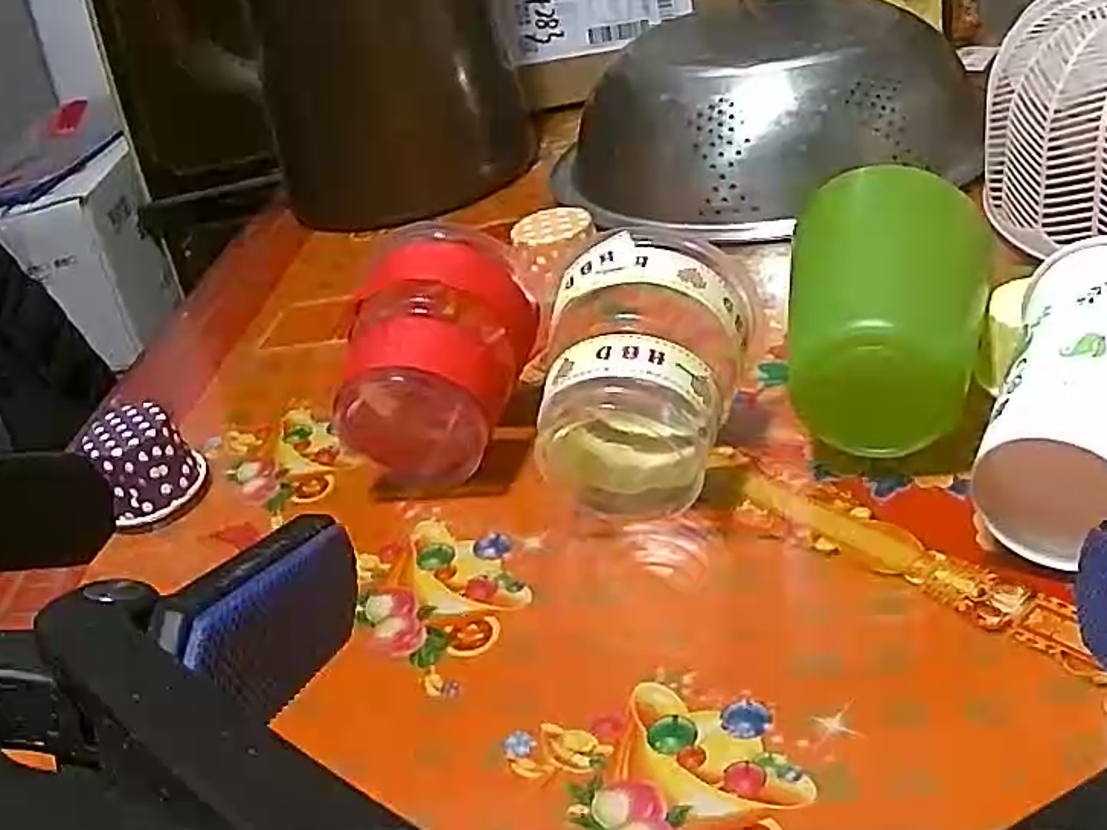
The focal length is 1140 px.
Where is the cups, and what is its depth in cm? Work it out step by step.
Position in the image: (886, 316)
Endpoints: (789, 315), (987, 324)
Span in the image = √((987 − 789)² + (324 − 315)²) = 198 px
True span ≈ 6.3 cm
Distance from the camera = focal length × true span ÷ span in the image = 1140 × 6.3 ÷ 198 = 36.3 cm
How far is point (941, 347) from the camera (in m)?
0.34
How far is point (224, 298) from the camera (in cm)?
56.9
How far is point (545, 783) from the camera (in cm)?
26.4
